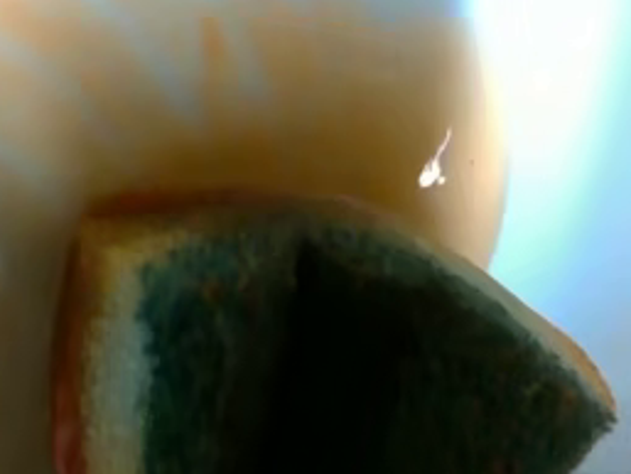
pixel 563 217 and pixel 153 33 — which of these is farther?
pixel 563 217

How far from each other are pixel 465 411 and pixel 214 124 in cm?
3.3

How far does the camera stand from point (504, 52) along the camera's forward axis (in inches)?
3.38

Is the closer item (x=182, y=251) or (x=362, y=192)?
(x=182, y=251)

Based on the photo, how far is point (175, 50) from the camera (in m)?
0.067

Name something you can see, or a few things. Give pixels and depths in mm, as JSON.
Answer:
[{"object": "sponge", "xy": [310, 426], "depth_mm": 66}]

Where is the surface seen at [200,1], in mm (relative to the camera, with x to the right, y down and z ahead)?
(-10, -19, 67)

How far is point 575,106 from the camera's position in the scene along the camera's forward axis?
9.4 cm

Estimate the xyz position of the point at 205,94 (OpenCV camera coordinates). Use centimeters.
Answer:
(-1.0, -1.2, 7.0)

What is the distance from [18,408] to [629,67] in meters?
0.076

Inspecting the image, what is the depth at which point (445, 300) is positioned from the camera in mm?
66

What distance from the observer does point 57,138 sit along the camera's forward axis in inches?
2.56

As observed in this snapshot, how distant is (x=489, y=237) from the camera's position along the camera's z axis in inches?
3.76

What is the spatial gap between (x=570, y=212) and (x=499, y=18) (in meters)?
0.028

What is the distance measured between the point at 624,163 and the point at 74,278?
6.8 cm

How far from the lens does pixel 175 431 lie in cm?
6.0

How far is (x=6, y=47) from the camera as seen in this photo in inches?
2.44
